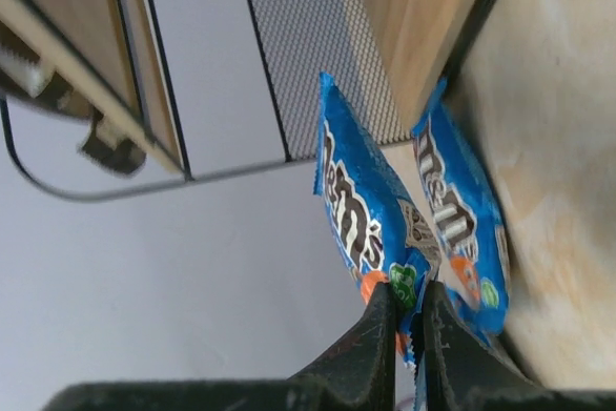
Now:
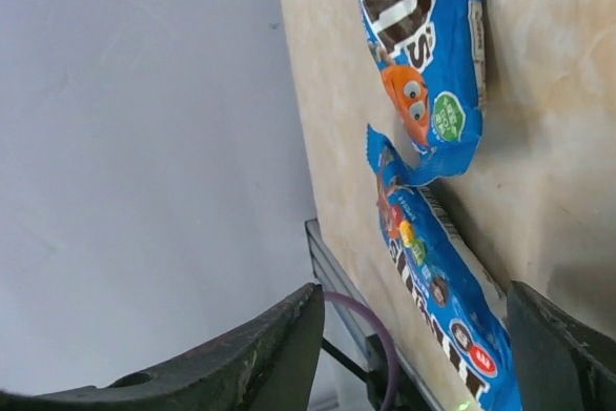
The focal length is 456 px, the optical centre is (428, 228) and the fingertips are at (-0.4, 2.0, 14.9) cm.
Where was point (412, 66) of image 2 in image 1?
[467, 259]
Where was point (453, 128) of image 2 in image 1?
[493, 301]
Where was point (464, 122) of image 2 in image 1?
[498, 299]
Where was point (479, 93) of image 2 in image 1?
[505, 282]
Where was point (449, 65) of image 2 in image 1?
[487, 264]
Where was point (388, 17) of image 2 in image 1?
[450, 231]
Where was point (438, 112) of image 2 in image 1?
[484, 290]
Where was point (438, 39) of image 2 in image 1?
[479, 248]
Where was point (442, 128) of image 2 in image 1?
[487, 299]
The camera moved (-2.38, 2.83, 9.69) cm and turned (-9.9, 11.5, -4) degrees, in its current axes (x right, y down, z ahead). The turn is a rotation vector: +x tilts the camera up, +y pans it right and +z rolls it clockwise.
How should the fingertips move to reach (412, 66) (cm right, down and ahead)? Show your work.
In image 1: (467, 259)
Lens distortion: small
With the camera's turn undone = (467, 259) rotated by (9.9, -11.5, 4) degrees = (375, 179)
Parallax in y = 179 - 66 = 113 px
Pixels from centre = 179 - 228 = -49 px
Depth = (focal length * move down - pixels from centre * move ahead) / parallax = (456 * 2.83 - (-49) * 9.69) / 113 = (1290.48 - (-474.81)) / 113 = 1765.29 / 113 = 15.6 cm
Right of the camera = (x - centre x) * depth / focal length = (412 - 428) * 15.6 / 456 = -0.5 cm
Down from the camera = (y - centre y) * depth / focal length = (66 - 228) * 15.6 / 456 = -5.5 cm
Offset = (right, down, depth) - fingertips = (-0.5, -5.5, 15.6) - (-0.4, 2.0, 14.9) = (-0.1, -7.5, 0.7) cm
Between the fingers? no
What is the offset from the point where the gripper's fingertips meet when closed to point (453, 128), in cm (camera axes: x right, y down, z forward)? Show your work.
In image 1: (493, 301)
Lens distortion: small
With the camera's turn undone = (493, 301) rotated by (9.9, -11.5, 4) degrees = (398, 222)
Parallax in y = 222 - 128 = 94 px
Pixels from centre = 222 - 228 = -6 px
Depth = (focal length * move down - pixels from centre * move ahead) / parallax = (456 * 2.83 - (-6) * 9.69) / 94 = (1290.48 - (-58.14)) / 94 = 1348.62 / 94 = 14.3 cm
Right of the camera = (x - centre x) * depth / focal length = (453 - 428) * 14.3 / 456 = 0.8 cm
Down from the camera = (y - centre y) * depth / focal length = (128 - 228) * 14.3 / 456 = -3.1 cm
Offset = (right, down, depth) - fingertips = (0.8, -3.1, 14.3) - (-0.4, 2.0, 14.9) = (1.2, -5.1, -0.6) cm
Between the fingers? no
